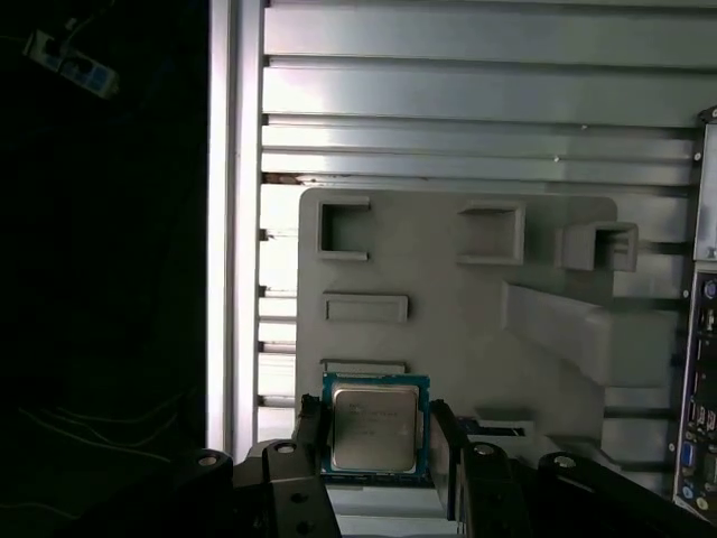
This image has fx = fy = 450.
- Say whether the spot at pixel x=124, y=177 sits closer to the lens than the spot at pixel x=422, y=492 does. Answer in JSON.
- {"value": false}
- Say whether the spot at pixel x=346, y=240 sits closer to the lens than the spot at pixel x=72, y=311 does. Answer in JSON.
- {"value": true}
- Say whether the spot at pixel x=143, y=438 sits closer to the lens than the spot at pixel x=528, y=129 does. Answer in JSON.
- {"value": false}
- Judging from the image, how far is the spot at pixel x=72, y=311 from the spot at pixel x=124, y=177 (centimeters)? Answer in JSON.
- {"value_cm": 38.5}
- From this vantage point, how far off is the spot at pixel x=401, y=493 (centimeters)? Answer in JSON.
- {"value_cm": 32.3}
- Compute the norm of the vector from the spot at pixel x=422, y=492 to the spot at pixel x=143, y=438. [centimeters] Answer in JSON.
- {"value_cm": 111.4}
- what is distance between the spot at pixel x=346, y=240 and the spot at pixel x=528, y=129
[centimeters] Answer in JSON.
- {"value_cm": 14.7}
